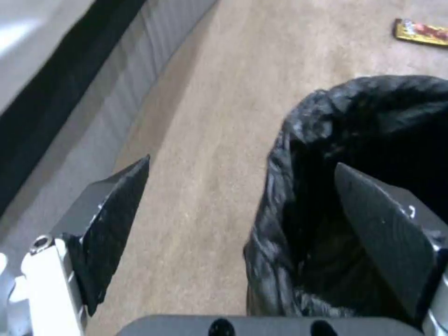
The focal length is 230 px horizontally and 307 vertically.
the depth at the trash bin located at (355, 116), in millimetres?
238 mm

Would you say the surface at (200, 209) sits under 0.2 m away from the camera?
no

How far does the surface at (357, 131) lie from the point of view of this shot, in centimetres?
24.7 cm

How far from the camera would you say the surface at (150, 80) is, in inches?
25.1 in

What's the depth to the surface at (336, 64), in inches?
24.6 in

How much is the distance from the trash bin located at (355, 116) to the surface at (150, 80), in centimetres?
54.6 cm

